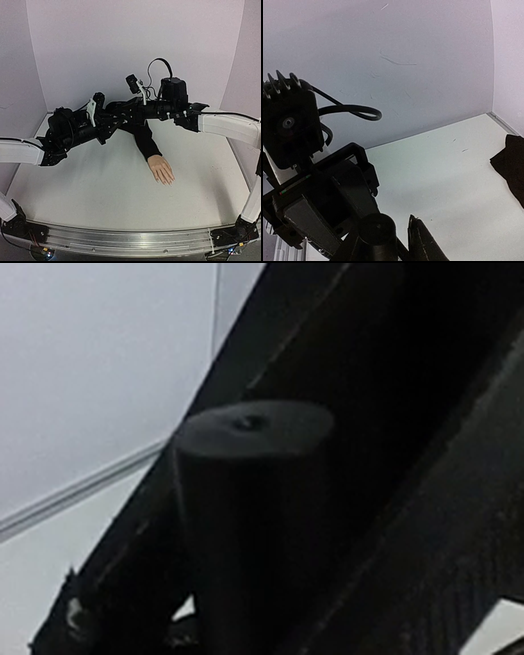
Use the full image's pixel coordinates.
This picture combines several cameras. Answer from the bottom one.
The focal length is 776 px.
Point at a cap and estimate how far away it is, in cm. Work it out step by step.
Location: (251, 521)
Edge pixels: (195, 565), (328, 565)
Span in pixels = 328 - 195 = 133 px
Actual span ≈ 1.2 cm
Distance from the camera = focal length · actual span / span in pixels = 776 · 1.2 / 133 = 7.0 cm
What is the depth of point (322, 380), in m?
0.104
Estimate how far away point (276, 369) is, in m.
0.098
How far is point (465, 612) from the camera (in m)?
0.067
